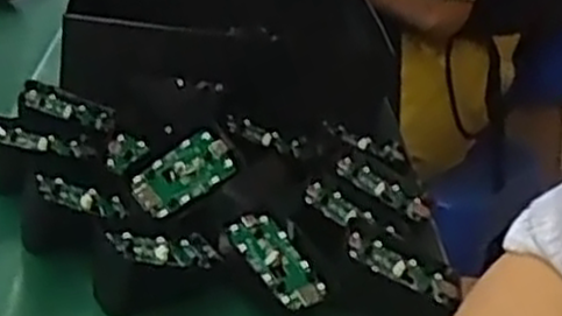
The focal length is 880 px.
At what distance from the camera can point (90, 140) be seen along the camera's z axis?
0.562 meters

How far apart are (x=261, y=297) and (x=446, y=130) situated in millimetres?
788

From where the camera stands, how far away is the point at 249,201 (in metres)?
0.498

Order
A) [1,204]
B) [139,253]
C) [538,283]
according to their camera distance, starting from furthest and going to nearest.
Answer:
1. [1,204]
2. [139,253]
3. [538,283]

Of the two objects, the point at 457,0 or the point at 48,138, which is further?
the point at 457,0

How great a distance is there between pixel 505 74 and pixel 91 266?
2.770ft

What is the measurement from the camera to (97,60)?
577 mm

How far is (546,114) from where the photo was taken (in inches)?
61.83

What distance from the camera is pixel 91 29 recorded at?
0.571 m

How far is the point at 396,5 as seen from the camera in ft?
3.514

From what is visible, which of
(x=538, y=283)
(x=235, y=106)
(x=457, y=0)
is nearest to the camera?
(x=538, y=283)

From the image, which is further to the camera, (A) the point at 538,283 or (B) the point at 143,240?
(B) the point at 143,240

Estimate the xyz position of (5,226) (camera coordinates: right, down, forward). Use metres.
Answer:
(-0.166, 0.041, 0.517)

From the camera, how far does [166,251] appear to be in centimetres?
45.8

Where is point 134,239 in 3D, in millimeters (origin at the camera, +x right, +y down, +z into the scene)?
(-77, 43, 458)

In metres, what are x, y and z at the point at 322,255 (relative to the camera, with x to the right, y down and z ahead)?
(0.022, 0.053, 0.480)

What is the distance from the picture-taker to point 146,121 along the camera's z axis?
22.21 inches

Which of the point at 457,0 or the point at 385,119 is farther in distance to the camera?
the point at 457,0

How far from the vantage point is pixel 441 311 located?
46.8cm

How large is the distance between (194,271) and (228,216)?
50 millimetres

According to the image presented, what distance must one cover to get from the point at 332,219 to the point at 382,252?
36mm

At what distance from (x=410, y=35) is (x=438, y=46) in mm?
36

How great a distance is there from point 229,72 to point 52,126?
5.34 inches
